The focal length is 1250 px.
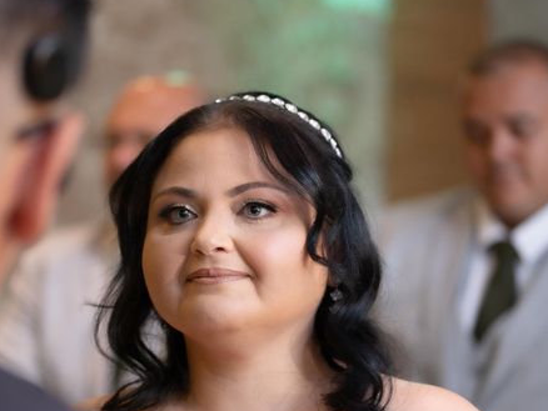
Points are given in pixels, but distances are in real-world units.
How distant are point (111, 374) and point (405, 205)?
1028mm

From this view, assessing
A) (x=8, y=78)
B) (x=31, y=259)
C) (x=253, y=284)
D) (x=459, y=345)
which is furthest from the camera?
(x=31, y=259)

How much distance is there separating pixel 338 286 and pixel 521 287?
5.00ft

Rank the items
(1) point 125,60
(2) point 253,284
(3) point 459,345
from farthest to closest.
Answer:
1. (1) point 125,60
2. (3) point 459,345
3. (2) point 253,284

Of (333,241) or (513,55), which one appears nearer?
(333,241)

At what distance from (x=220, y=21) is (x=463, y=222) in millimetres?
2176

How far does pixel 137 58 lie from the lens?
17.3 ft

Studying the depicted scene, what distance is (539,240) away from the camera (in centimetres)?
343

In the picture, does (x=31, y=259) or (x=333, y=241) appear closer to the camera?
(x=333, y=241)

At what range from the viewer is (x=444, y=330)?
3287mm

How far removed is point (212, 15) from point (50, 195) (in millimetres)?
4492

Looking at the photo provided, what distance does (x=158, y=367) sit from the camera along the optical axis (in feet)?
6.56

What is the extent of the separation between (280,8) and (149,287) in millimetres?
3913

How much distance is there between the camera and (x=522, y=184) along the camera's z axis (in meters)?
3.51

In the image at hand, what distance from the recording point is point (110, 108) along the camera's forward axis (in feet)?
17.1

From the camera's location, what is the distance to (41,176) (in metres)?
1.01

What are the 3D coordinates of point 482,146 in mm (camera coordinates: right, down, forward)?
(597, -168, 3605)

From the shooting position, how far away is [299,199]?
1.82m

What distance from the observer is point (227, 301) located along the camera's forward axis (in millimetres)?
1730

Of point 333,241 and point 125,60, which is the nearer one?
point 333,241

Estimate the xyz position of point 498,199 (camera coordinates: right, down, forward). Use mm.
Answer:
(628, -17, 3513)

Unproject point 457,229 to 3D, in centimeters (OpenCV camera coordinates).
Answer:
(52, 7, 358)

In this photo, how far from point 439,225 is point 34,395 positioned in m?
2.76
